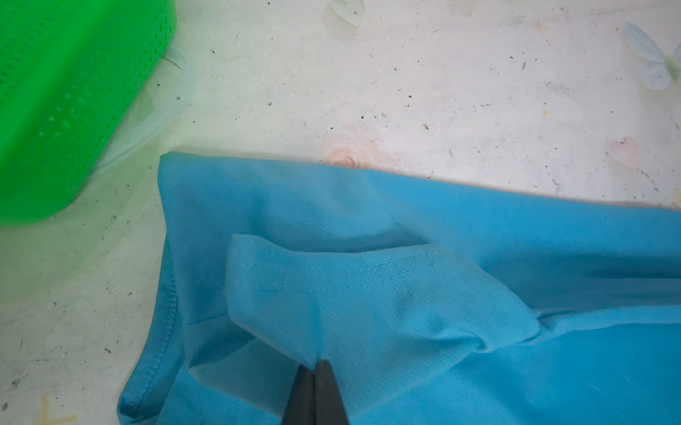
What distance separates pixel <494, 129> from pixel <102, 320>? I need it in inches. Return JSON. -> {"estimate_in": 13.5}
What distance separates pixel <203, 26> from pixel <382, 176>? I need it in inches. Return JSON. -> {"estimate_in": 7.8}
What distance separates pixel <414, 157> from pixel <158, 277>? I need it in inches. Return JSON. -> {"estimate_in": 8.5}
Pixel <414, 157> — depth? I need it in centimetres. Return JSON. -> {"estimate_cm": 25.2}
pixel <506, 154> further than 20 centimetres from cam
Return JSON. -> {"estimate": true}
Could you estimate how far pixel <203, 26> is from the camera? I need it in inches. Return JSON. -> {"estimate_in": 9.6}
